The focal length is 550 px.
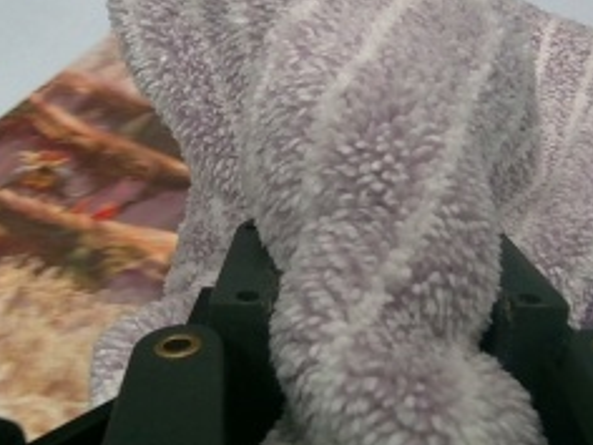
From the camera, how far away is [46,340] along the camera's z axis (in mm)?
190

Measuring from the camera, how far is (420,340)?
66 mm

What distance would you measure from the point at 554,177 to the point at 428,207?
58 millimetres

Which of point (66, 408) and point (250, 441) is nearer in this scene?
point (250, 441)

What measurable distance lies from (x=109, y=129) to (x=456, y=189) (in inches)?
8.59

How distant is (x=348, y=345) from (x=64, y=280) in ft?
0.557

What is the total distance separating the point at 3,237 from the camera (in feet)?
0.729

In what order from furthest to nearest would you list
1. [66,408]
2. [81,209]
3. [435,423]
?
1. [81,209]
2. [66,408]
3. [435,423]

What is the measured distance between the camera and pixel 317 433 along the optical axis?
0.205ft

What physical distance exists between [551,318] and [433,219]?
0.020 metres

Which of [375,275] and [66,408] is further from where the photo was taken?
[66,408]

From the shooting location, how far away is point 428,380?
6.1 centimetres

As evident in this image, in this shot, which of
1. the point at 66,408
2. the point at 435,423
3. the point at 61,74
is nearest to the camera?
the point at 435,423

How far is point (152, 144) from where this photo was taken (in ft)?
0.825

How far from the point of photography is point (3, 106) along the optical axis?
0.944ft

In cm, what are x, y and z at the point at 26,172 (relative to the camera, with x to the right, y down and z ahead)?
(-11.9, -2.2, 24.7)

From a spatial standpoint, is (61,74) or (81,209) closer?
(81,209)

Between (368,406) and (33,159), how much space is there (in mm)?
234

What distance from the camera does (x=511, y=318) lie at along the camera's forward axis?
7.1 centimetres

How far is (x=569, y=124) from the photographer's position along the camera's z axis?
12.6 centimetres

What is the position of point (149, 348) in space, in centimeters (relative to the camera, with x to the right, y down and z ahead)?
(-1.8, 1.6, 6.9)

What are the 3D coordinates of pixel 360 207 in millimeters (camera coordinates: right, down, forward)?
(9, -2, 75)

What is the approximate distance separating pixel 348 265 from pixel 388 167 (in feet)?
0.053
